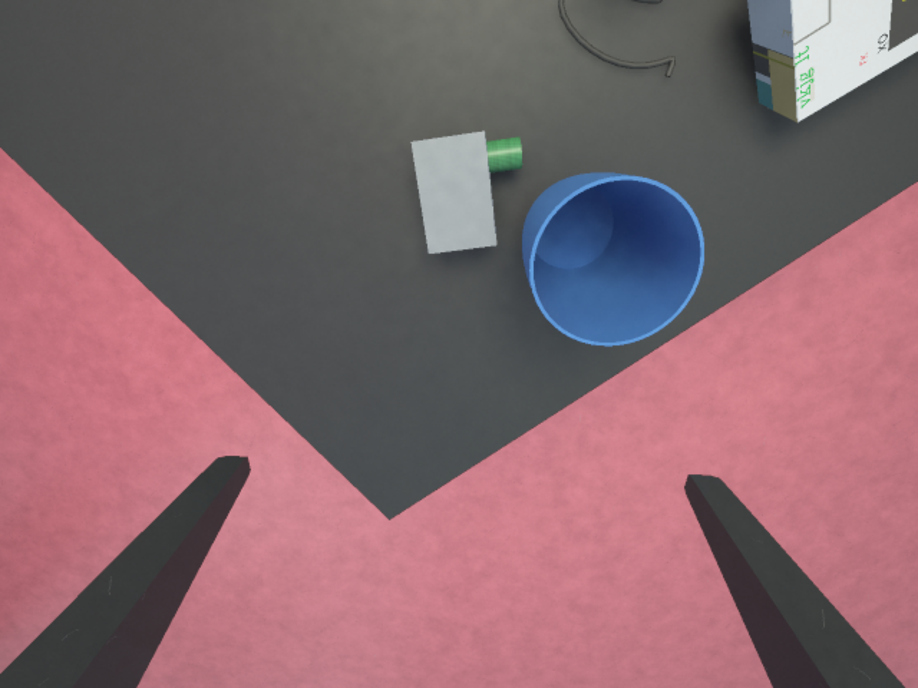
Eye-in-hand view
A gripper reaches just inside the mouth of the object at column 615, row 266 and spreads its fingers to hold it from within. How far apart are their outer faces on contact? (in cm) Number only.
8
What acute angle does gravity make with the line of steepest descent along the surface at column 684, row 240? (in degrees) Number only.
1
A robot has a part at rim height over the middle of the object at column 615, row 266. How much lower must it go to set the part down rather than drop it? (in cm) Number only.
12
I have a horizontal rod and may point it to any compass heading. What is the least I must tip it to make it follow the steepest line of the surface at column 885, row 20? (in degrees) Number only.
25
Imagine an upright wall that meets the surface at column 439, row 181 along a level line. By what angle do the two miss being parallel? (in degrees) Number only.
90
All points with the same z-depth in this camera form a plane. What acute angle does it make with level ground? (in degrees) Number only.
22
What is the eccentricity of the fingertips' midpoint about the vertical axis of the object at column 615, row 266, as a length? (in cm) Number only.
7
